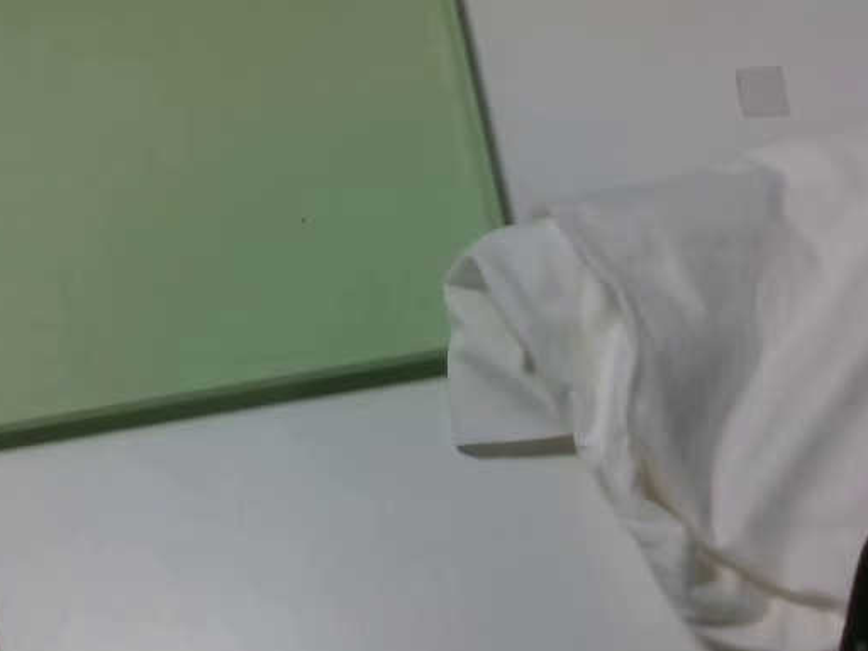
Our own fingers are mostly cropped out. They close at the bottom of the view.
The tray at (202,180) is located 12 inches from the end effector's fingertips.
